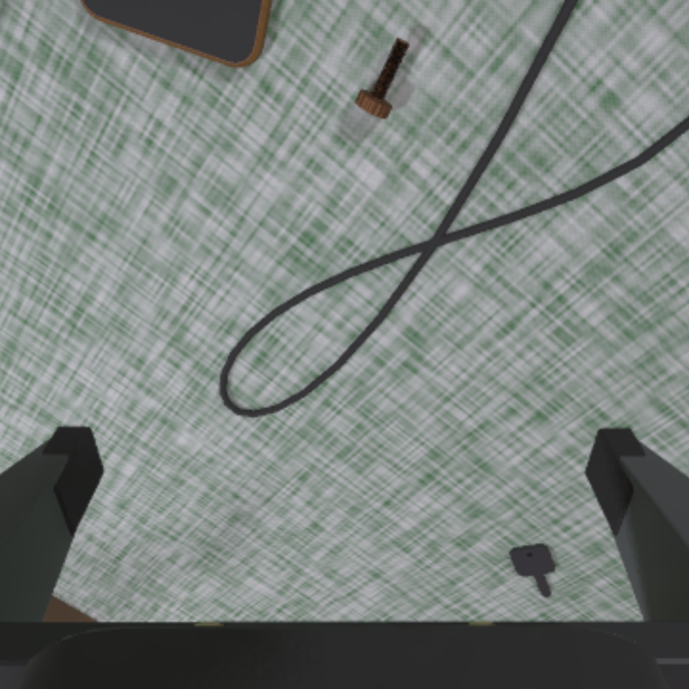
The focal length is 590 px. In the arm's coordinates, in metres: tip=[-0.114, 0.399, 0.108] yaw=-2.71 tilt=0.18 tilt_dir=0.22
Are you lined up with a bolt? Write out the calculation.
Bolt: pixel (383, 83)
Spot straight below the gripper: (412, 213)
Gap right in the image: about -0.013 m
Gap up in the image: about 0.052 m
Image right, in the arm's axes = (cos(yaw), sin(yaw)) = (cos(-2.71), sin(-2.71)) = (-0.908, -0.418)
Image up, in the arm's axes = (-sin(yaw), cos(yaw)) = (0.418, -0.908)
Move = gap right * image right + gap up * image up = -0.013 * (-0.908, -0.418) + 0.052 * (0.418, -0.908) = (0.034, -0.042) m
Goal = tip + move = (-0.114, 0.399) + (0.034, -0.042) = (-0.080, 0.357) m
Distance to move = sqrt(0.034^2 + (-0.042)^2) = 0.054 m
Lined up (within 0.02 m)? 0.054 >= 0.02, so no
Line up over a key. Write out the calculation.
Key: pixel (534, 563)
Spot straight below the gripper: (412, 213)
Gap right in the image: about 0.086 m
Gap up in the image: about -0.206 m
Image right, in the arm's axes = (cos(yaw), sin(yaw)) = (cos(-2.71), sin(-2.71)) = (-0.908, -0.418)
Image up, in the arm's axes = (-sin(yaw), cos(yaw)) = (0.418, -0.908)
Move = gap right * image right + gap up * image up = 0.086 * (-0.908, -0.418) + (-0.206) * (0.418, -0.908) = (-0.164, 0.151) m
Goal = tip + move = (-0.114, 0.399) + (-0.164, 0.151) = (-0.278, 0.550) m
Distance to move = sqrt((-0.164)^2 + 0.151^2) = 0.223 m
Lined up already (within 0.02 m)? 0.223 >= 0.02, so no
